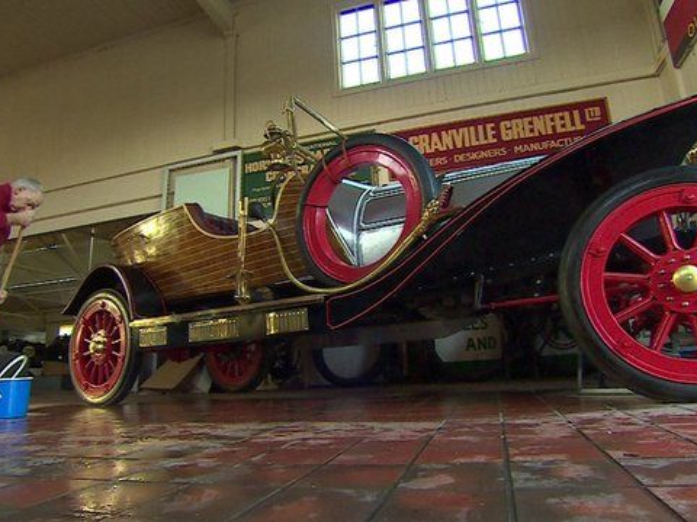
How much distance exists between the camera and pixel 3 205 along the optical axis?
2.67m

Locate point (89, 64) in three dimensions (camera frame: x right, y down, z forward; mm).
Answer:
(-4450, -3380, 8386)

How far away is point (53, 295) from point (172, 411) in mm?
9353

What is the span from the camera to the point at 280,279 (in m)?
2.85

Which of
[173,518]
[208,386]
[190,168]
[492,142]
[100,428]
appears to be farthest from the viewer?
[190,168]

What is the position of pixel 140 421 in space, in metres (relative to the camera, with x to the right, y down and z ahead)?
(-0.90, 0.70, 2.11)

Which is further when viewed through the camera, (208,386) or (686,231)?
(208,386)

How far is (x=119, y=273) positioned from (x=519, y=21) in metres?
5.66

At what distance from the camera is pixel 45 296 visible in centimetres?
1034

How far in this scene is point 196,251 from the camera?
3.06m

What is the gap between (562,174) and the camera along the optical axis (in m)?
1.88

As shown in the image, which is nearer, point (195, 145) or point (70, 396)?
point (70, 396)

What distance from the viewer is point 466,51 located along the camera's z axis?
246 inches

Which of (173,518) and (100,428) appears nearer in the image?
(173,518)

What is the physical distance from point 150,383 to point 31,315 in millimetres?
8193

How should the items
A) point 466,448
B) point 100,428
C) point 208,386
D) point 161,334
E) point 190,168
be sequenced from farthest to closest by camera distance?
point 190,168 → point 208,386 → point 161,334 → point 100,428 → point 466,448

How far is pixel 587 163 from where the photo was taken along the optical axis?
186cm

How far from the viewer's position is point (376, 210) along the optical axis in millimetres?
2964

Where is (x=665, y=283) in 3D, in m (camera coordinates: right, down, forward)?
(1.05, 0.07, 1.57)

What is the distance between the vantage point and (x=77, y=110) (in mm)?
8272

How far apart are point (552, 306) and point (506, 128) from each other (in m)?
3.23

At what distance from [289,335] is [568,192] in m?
1.49

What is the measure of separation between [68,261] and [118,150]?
2.79m
